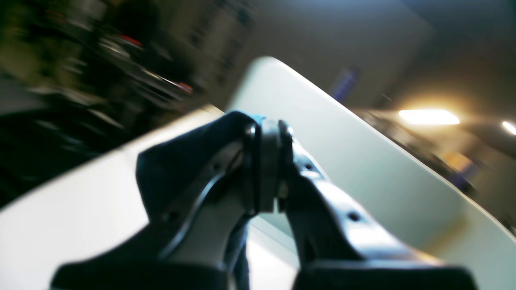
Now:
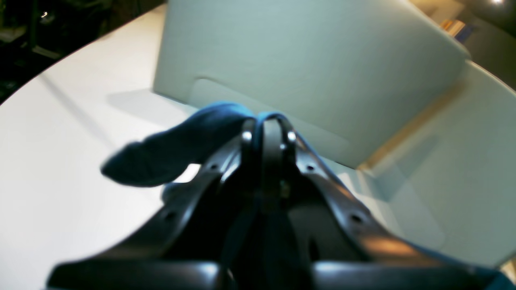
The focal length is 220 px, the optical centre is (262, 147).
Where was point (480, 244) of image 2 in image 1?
out of view
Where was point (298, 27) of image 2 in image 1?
[318, 145]
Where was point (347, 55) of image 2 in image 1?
[356, 172]
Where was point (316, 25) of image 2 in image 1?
[332, 146]
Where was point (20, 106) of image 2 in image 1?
[96, 167]
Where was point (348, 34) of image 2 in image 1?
[357, 157]
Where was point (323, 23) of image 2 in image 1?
[338, 145]
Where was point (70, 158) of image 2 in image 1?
[119, 217]
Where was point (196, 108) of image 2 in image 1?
hidden
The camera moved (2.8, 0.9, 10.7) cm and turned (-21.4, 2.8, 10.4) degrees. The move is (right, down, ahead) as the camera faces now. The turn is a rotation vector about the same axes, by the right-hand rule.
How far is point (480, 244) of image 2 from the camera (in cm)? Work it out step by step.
In image 1: out of view, so can't triangulate
Estimated depth ≈ 51.2 cm
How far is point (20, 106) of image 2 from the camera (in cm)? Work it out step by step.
In image 1: (96, 167)
Lens distortion: too large to triangulate
Estimated depth ≈ 43.5 cm
